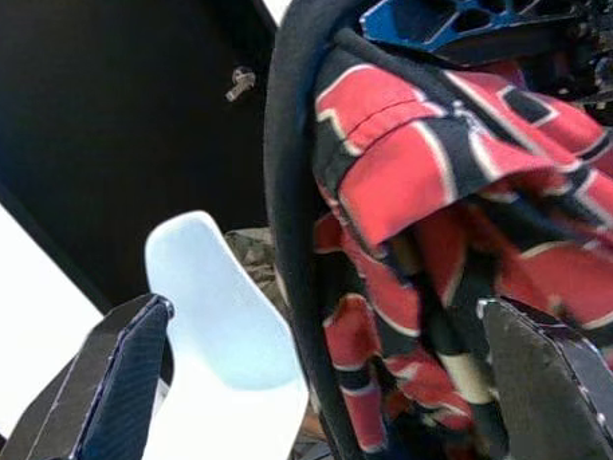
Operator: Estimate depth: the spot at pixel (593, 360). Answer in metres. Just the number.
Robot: 0.083
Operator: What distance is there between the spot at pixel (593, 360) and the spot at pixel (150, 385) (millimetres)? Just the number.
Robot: 72
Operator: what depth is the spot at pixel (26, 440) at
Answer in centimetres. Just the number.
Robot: 6.8
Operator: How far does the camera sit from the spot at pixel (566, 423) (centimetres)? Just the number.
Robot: 7.9
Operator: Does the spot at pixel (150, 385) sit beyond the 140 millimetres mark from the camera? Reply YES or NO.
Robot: NO.
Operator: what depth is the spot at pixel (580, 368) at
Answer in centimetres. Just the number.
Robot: 8.1
